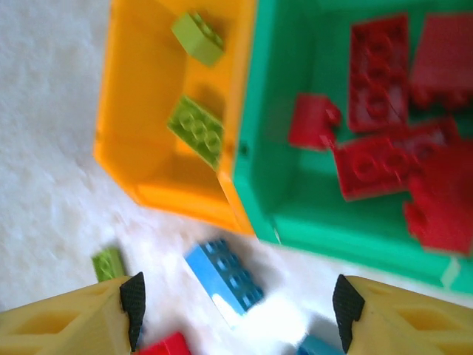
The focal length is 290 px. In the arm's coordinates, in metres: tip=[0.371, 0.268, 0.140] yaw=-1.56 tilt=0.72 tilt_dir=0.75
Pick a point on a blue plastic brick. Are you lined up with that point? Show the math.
Blue plastic brick: pixel (229, 284)
Spot straight below the gripper: (316, 246)
Gap right in the image ~ -0.066 m
Gap up in the image ~ -0.034 m
Image right, in the arm's axes = (cos(yaw), sin(yaw)) = (cos(-1.56), sin(-1.56)) = (0.011, -1.000)
Image up, in the arm's axes = (-sin(yaw), cos(yaw)) = (1.000, 0.011)
Move = gap right * image right + gap up * image up = -0.066 * (0.011, -1.000) + (-0.034) * (1.000, 0.011) = (-0.035, 0.066) m
Goal = tip + move = (0.371, 0.268) + (-0.035, 0.066) = (0.336, 0.334) m
Length of the move = sqrt((-0.035)**2 + 0.066**2) = 0.075 m
Lined up (within 0.02 m)? 0.075 >= 0.02, so no
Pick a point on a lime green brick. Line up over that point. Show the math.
Lime green brick: pixel (107, 262)
Spot straight below the gripper: (316, 246)
Gap right in the image ~ -0.227 m
Gap up in the image ~ -0.039 m
Image right, in the arm's axes = (cos(yaw), sin(yaw)) = (cos(-1.56), sin(-1.56)) = (0.011, -1.000)
Image up, in the arm's axes = (-sin(yaw), cos(yaw)) = (1.000, 0.011)
Move = gap right * image right + gap up * image up = -0.227 * (0.011, -1.000) + (-0.039) * (1.000, 0.011) = (-0.041, 0.227) m
Goal = tip + move = (0.371, 0.268) + (-0.041, 0.227) = (0.330, 0.495) m
Length of the move = sqrt((-0.041)**2 + 0.227**2) = 0.231 m
Lined up before moving (within 0.02 m)? 0.231 >= 0.02, so no
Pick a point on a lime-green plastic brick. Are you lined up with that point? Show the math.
Lime-green plastic brick: pixel (199, 40)
Spot straight below the gripper: (316, 246)
Gap right in the image ~ -0.088 m
Gap up in the image ~ 0.152 m
Image right, in the arm's axes = (cos(yaw), sin(yaw)) = (cos(-1.56), sin(-1.56)) = (0.011, -1.000)
Image up, in the arm's axes = (-sin(yaw), cos(yaw)) = (1.000, 0.011)
Move = gap right * image right + gap up * image up = -0.088 * (0.011, -1.000) + 0.152 * (1.000, 0.011) = (0.151, 0.090) m
Goal = tip + move = (0.371, 0.268) + (0.151, 0.090) = (0.522, 0.358) m
Length of the move = sqrt(0.151**2 + 0.090**2) = 0.176 m
Lined up (within 0.02 m)? 0.176 >= 0.02, so no
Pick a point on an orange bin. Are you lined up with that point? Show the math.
Orange bin: pixel (150, 72)
Spot straight below the gripper: (316, 246)
Gap right in the image ~ -0.130 m
Gap up in the image ~ 0.131 m
Image right, in the arm's axes = (cos(yaw), sin(yaw)) = (cos(-1.56), sin(-1.56)) = (0.011, -1.000)
Image up, in the arm's axes = (-sin(yaw), cos(yaw)) = (1.000, 0.011)
Move = gap right * image right + gap up * image up = -0.130 * (0.011, -1.000) + 0.131 * (1.000, 0.011) = (0.130, 0.131) m
Goal = tip + move = (0.371, 0.268) + (0.130, 0.131) = (0.501, 0.399) m
Length of the move = sqrt(0.130**2 + 0.131**2) = 0.185 m
Lined up (within 0.02 m)? 0.185 >= 0.02, so no
